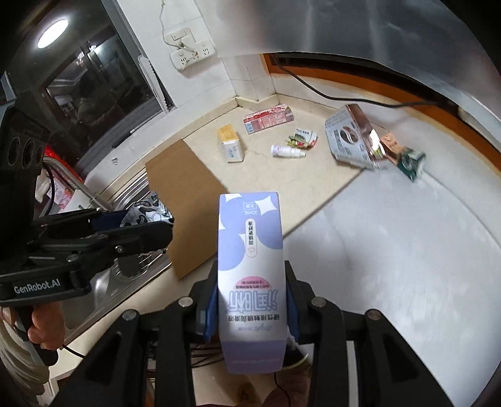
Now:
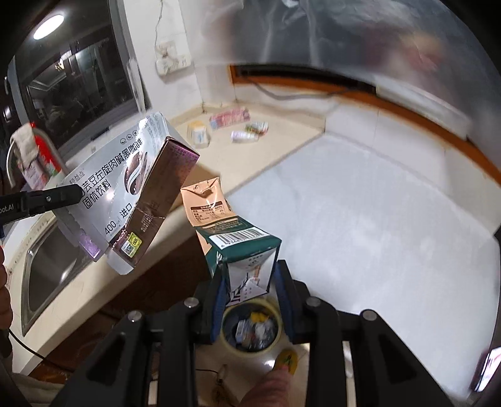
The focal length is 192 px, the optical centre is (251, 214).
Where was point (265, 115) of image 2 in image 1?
[313, 114]
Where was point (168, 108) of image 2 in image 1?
[195, 104]
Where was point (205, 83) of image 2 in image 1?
[236, 74]
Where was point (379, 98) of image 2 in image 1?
[461, 123]
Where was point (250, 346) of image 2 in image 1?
hidden
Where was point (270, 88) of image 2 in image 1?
[317, 85]
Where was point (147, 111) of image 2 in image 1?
[171, 111]
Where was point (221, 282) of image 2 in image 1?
on the gripper
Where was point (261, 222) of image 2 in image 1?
hidden
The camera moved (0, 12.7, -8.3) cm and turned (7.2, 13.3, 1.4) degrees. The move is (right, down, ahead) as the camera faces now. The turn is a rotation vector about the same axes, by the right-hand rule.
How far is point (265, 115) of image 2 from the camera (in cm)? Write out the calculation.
Same point in image 1: (313, 114)
Lens distortion: too large to triangulate
Depth by eye ≈ 60.2 cm
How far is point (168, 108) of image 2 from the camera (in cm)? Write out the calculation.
Same point in image 1: (195, 104)
Lens distortion: too large to triangulate
Depth by eye ≈ 63.9 cm
